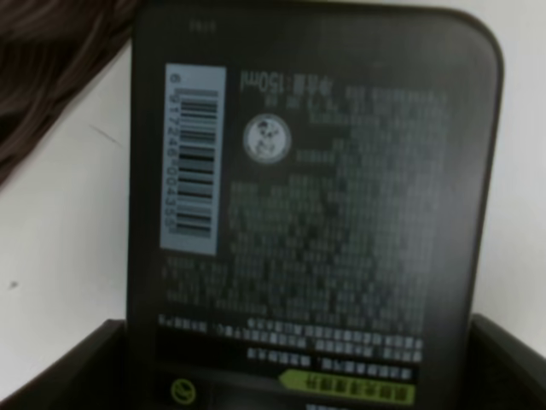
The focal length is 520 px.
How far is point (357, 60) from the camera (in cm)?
8.8
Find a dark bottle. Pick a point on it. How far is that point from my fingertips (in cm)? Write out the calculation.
Where the fingertips would meet: at (291, 335), depth ≈ 12.4 cm
Dark bottle: at (311, 214), depth ≈ 9.2 cm
Forward = object depth - fingertip depth = 9.2 - 12.4 = -3.2 cm
Right of the fingertips ≈ 0.3 cm
Down from the fingertips ≈ -2.9 cm
Distance = √(forward² + right² + down²) = √((-3.2)² + 0.3² + (-2.9)²) = 4.3 cm
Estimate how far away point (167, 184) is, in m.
0.096
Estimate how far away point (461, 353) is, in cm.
9.4
